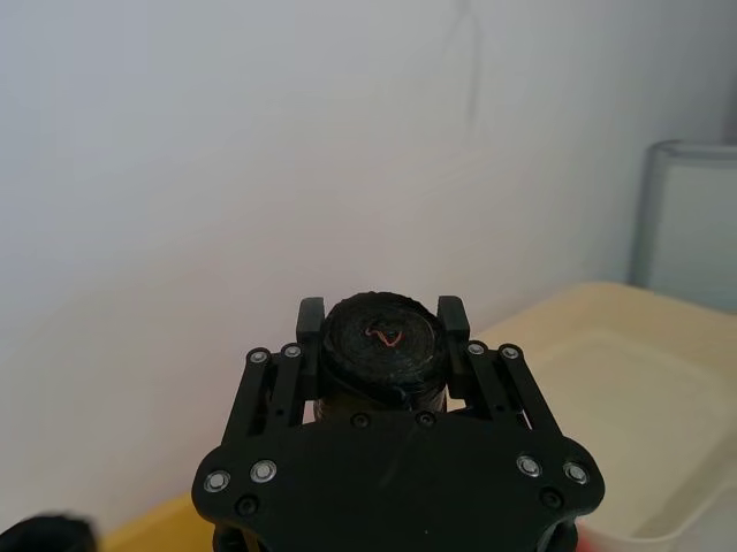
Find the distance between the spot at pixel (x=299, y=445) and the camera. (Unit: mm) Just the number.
123
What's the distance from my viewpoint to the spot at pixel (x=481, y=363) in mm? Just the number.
154
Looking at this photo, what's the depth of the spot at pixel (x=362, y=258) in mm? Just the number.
475
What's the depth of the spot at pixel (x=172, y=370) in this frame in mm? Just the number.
372
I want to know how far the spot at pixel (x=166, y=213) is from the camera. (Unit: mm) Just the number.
344
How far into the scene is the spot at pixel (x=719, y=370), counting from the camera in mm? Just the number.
542
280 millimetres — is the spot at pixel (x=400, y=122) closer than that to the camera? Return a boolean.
False
